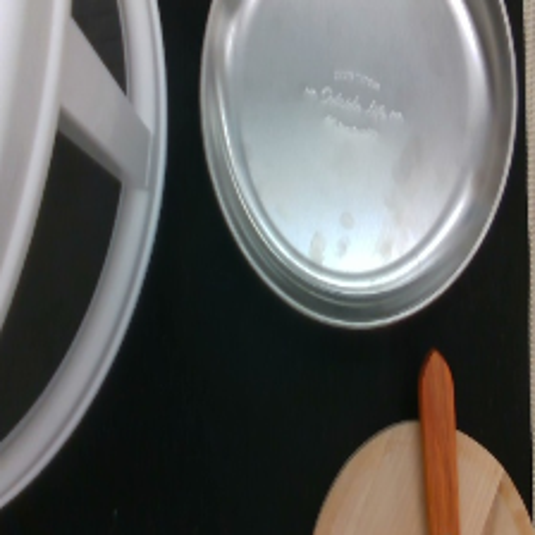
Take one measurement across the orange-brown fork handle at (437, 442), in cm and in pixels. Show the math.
Real span ~ 1.7 cm
Edge pixels: (420, 444), (453, 442)
Span in pixels = sqrt((453 - 420)**2 + (444 - 442)**2) = 33 px
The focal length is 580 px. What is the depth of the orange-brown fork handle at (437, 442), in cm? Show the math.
Distance from the camera = focal length * real span / span in pixels = 580 * 1.7 / 33 = 29.9 cm
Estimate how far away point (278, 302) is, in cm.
32.0
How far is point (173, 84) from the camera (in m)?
0.323
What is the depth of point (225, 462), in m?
0.317
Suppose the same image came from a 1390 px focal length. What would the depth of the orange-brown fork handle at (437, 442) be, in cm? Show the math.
Distance from the camera = focal length * real span / span in pixels = 1390 * 1.7 / 33 = 71.6 cm
